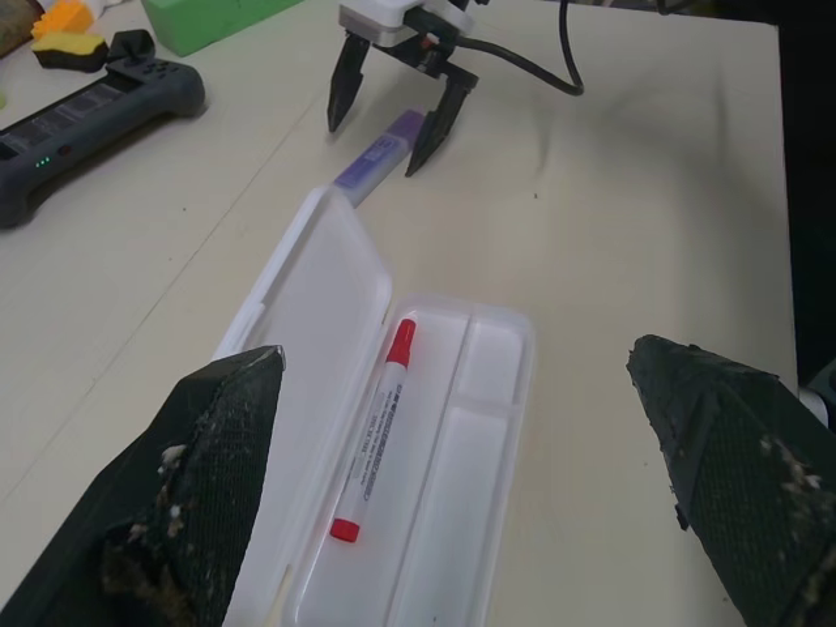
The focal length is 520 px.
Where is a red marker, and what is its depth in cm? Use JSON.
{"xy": [361, 480], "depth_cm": 25.2}
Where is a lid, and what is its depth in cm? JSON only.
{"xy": [318, 301], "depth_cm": 25.2}
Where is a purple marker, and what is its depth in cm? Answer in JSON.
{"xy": [372, 166], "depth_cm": 38.8}
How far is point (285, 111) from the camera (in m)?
0.447
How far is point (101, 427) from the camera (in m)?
0.289
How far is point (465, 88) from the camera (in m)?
0.366
